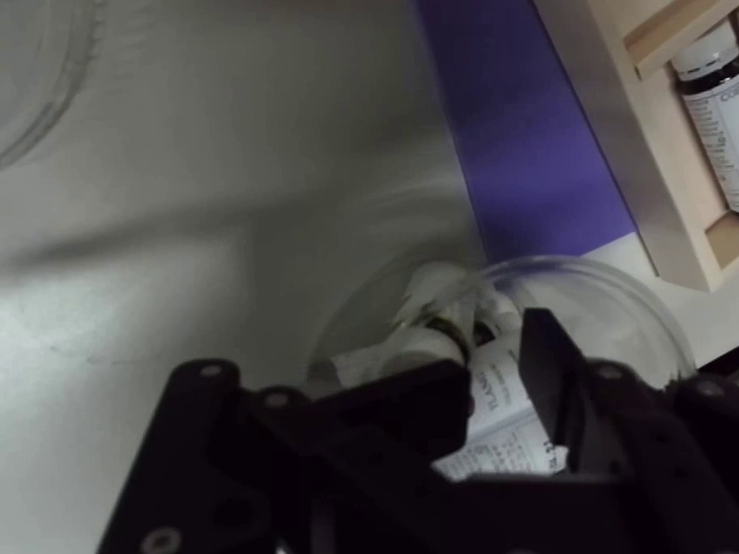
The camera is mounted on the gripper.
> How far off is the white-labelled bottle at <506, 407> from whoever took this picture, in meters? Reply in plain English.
Measured from the camera, the white-labelled bottle at <506, 407> is 0.161 m away.
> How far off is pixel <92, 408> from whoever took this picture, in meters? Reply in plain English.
Measured from the camera, pixel <92, 408> is 0.193 m away.
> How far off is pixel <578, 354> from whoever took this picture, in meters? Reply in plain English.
Measured from the camera, pixel <578, 354> is 0.138 m away.
